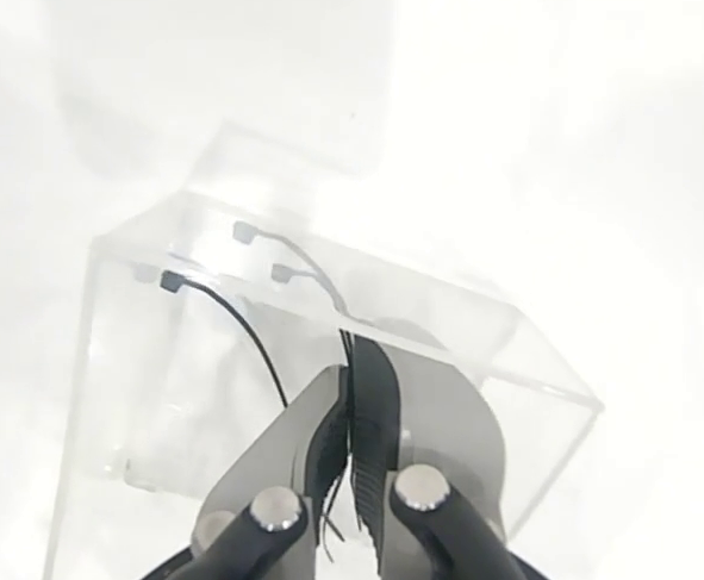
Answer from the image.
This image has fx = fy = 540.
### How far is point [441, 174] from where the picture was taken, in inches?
4.9

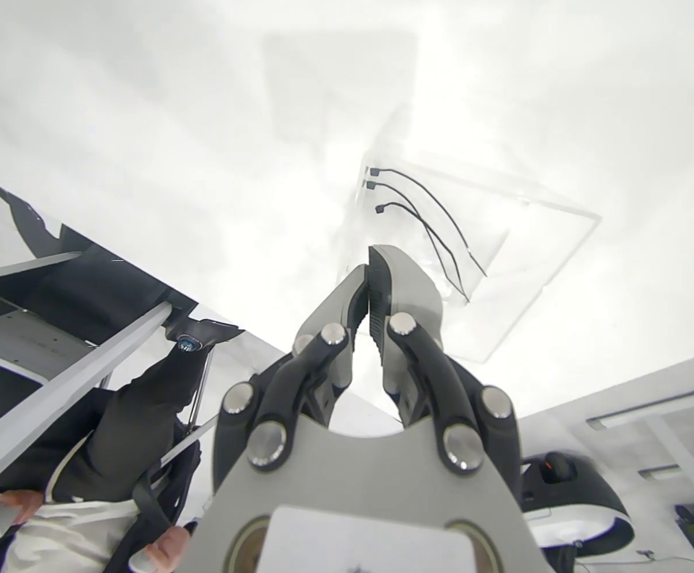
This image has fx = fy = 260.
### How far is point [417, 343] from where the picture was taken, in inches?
3.0

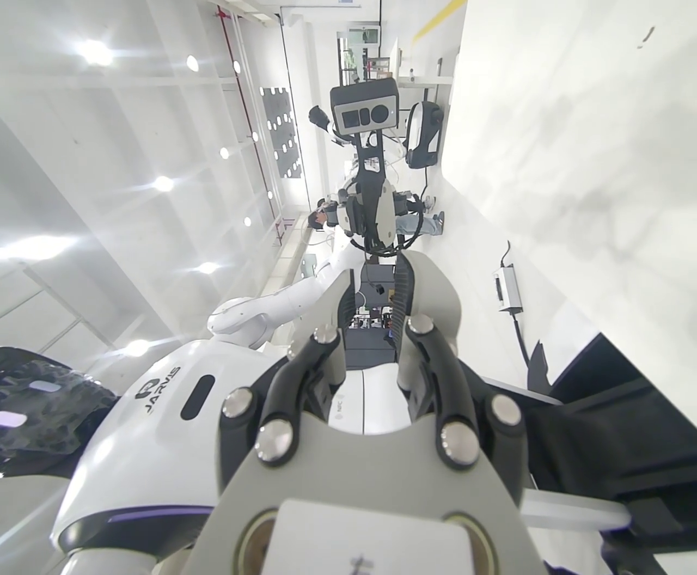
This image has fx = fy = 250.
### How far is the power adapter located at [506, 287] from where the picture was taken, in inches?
56.3

